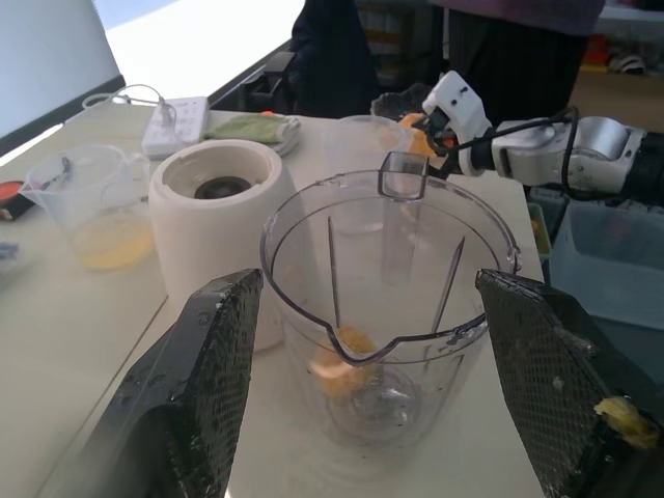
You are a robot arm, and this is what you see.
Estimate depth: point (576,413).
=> approx. 6.1 centimeters
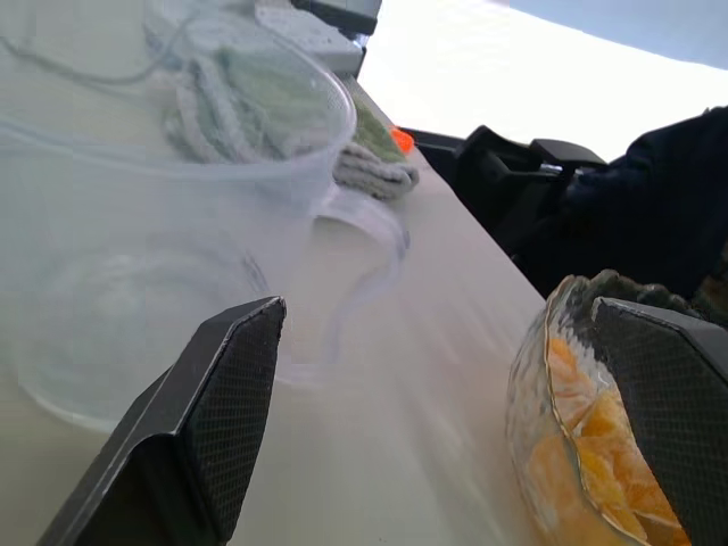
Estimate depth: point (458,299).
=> approx. 27.1 centimeters
